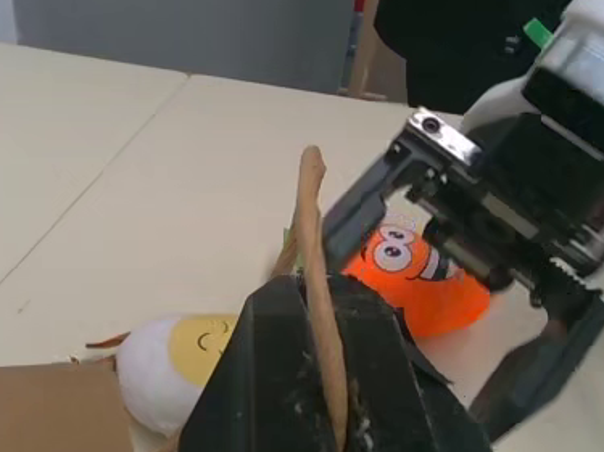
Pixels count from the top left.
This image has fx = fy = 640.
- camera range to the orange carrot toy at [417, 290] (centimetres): 35.8
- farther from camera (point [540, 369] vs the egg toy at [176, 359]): egg toy at [176, 359]
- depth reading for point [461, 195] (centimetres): 19.4
